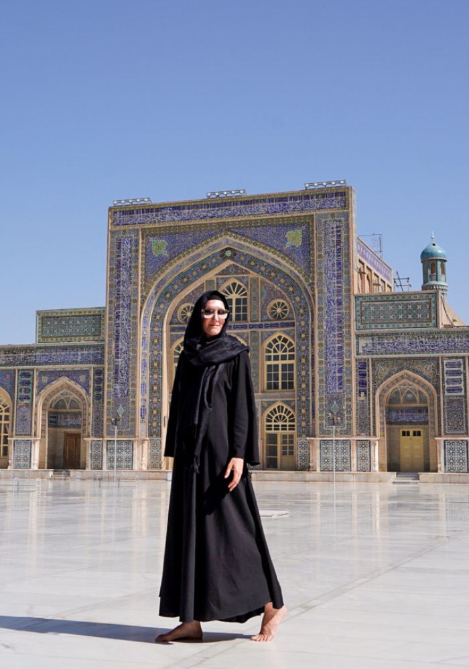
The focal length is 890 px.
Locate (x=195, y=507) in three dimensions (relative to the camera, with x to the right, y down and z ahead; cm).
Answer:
(-16, 70, 360)

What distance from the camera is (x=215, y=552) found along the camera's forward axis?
3520 millimetres

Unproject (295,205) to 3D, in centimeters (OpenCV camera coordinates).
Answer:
(175, -371, 2570)

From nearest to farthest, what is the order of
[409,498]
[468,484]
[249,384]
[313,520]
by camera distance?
[249,384] → [313,520] → [409,498] → [468,484]

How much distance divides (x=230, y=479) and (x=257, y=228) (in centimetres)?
2271

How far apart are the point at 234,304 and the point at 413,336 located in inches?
217

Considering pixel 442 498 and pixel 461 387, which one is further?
pixel 461 387

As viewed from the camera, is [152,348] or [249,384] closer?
[249,384]

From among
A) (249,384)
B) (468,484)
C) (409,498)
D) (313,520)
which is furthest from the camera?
(468,484)

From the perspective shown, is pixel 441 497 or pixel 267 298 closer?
pixel 441 497

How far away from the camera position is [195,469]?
3619mm

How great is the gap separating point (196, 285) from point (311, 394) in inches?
194

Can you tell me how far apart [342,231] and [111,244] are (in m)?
7.20

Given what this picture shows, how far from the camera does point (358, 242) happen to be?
89.2ft

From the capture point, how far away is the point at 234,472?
11.8 ft

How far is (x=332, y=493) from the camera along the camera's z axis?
1770 cm

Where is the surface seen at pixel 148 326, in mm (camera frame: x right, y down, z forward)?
(-2582, -251, 26766)

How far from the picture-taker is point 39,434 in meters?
26.9

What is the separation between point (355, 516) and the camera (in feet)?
35.0

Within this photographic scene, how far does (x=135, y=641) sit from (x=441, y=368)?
69.6ft

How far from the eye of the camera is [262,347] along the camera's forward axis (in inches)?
1019

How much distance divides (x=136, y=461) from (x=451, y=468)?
29.1ft

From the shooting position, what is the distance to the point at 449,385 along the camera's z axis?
23.7 m
